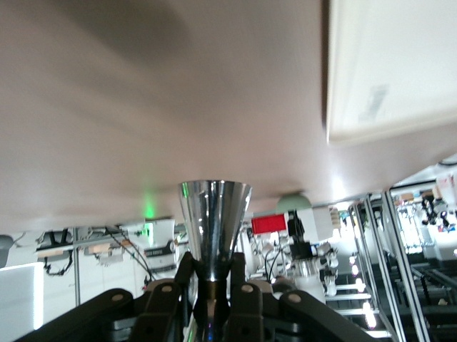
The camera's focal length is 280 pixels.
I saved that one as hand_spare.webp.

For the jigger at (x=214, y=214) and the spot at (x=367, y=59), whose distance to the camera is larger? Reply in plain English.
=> I'd go with the spot at (x=367, y=59).
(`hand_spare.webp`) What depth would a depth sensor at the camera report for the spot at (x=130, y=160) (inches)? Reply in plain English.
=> I'd say 12.3 inches.
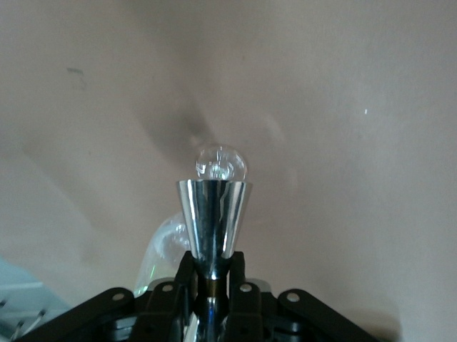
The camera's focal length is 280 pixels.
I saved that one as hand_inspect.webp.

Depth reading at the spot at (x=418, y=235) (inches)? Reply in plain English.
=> It's roughly 14.7 inches from the lens.
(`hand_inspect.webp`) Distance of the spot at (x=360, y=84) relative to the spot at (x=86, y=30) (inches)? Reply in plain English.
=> Roughly 11.4 inches in a straight line.
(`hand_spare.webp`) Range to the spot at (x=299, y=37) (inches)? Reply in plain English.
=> 5.9 inches or so.
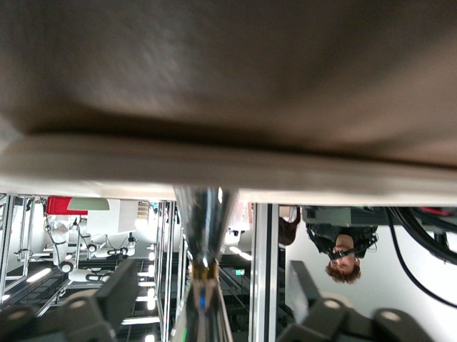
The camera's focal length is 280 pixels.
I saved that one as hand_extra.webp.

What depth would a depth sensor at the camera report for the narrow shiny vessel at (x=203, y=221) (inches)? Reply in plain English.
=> The narrow shiny vessel at (x=203, y=221) sits about 4.1 inches away.
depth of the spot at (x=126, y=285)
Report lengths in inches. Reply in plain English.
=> Its depth is about 5.2 inches.
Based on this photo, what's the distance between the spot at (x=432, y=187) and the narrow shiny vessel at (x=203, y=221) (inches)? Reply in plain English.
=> That's roughly 3.8 inches.
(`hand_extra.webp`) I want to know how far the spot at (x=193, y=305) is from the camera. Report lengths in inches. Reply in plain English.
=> About 4.3 inches.
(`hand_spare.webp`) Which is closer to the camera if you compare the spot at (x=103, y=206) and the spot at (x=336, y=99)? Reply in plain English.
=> The spot at (x=336, y=99) is nearer the lens.
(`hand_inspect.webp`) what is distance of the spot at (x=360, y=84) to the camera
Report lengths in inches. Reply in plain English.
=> 10.8 inches from the camera.
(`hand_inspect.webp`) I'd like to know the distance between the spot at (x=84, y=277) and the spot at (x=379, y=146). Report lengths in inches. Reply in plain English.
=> About 25.8 inches apart.
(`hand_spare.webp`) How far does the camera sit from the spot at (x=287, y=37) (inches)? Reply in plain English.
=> 5.8 inches.
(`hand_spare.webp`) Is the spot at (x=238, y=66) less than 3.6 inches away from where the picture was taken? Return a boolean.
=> false
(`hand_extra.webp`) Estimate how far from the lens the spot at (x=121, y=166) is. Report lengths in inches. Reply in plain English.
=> Somewhere near 2.9 inches.
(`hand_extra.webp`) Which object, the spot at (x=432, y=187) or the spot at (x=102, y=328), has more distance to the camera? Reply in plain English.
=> the spot at (x=432, y=187)
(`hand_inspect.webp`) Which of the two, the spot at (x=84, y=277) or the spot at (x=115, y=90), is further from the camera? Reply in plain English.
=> That would be the spot at (x=84, y=277).
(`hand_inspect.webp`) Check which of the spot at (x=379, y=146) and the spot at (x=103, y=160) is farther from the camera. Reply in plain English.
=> The spot at (x=103, y=160) is farther.
